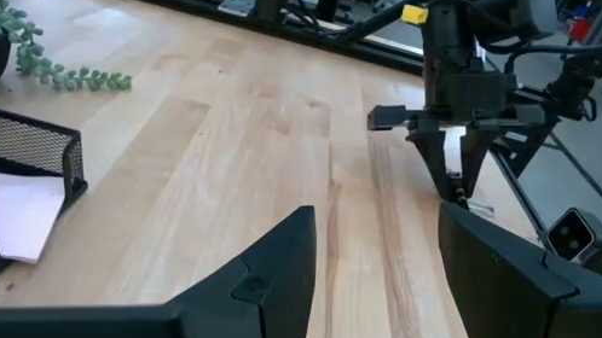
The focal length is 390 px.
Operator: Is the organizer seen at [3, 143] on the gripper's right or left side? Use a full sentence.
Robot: For alignment with the organizer seen at [3, 143], the direction of travel is left.
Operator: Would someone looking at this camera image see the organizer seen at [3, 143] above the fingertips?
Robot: Yes.
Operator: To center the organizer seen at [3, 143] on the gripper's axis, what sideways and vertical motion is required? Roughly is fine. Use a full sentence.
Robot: Aligning the claw with the organizer seen at [3, 143] in the end effector's frame takes 0.25 m to the left and 0.04 m down.
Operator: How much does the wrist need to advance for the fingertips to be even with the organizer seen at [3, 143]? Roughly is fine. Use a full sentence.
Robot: The remaining forward travel before the fingers are even with the organizer seen at [3, 143] is 0.17 m.
